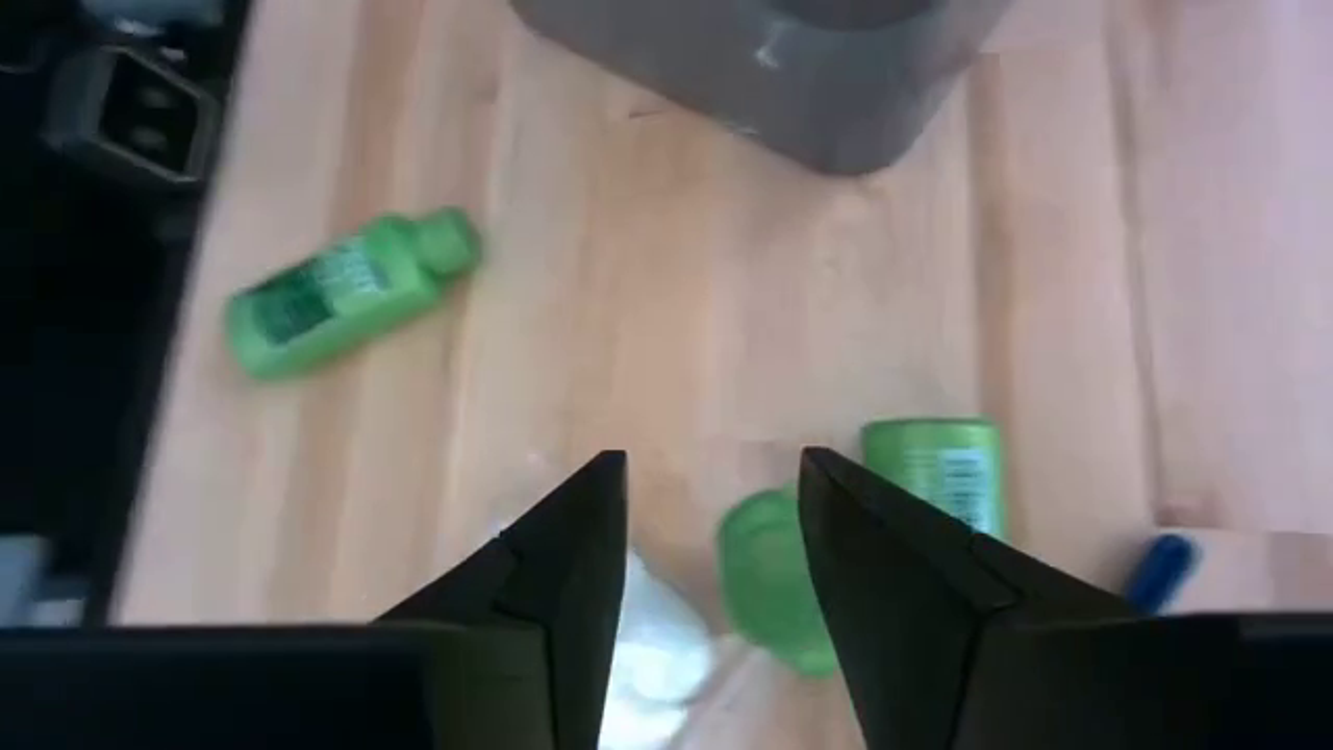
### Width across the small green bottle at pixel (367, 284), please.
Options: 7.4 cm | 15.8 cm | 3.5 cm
3.5 cm

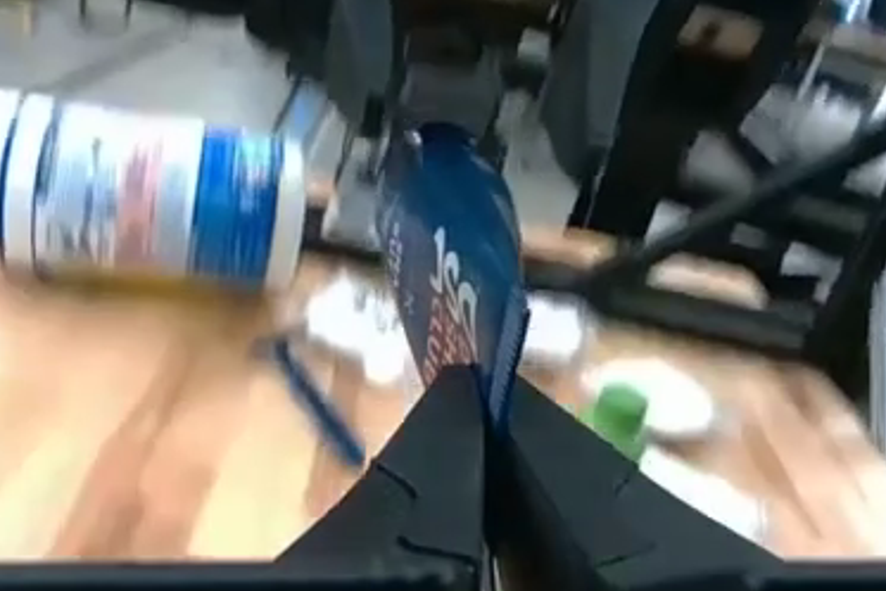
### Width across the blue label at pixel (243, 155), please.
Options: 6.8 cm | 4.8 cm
4.8 cm

